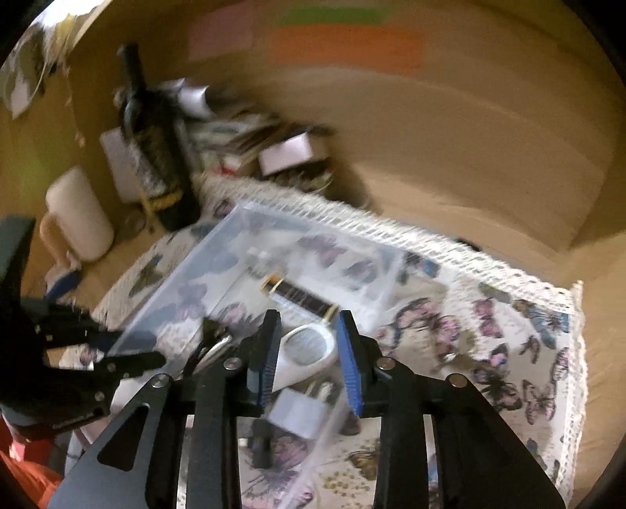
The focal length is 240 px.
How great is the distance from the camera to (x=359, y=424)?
0.158 meters

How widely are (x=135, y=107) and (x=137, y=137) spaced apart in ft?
0.132

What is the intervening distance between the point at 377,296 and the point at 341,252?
66mm

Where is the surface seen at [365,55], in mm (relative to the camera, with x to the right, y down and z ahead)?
(72, -250, 210)

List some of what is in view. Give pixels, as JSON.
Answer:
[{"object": "bin", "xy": [219, 259]}]

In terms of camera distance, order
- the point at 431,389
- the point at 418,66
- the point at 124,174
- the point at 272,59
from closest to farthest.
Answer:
the point at 431,389 → the point at 418,66 → the point at 272,59 → the point at 124,174

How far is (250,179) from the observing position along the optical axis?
0.302 metres

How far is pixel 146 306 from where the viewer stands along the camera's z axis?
153 millimetres

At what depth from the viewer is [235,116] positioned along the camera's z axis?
0.291 metres

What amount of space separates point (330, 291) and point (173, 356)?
0.171 metres

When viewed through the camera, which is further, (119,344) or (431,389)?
(119,344)

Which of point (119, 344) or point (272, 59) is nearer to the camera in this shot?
point (119, 344)

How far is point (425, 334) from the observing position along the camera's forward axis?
8.24 inches

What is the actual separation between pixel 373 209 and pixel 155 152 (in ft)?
1.062

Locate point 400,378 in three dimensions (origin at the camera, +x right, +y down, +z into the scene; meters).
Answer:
(0.031, 0.039, 0.068)

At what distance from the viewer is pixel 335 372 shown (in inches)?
7.30

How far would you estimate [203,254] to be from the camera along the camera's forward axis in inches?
7.74

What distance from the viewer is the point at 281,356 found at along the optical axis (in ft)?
0.544
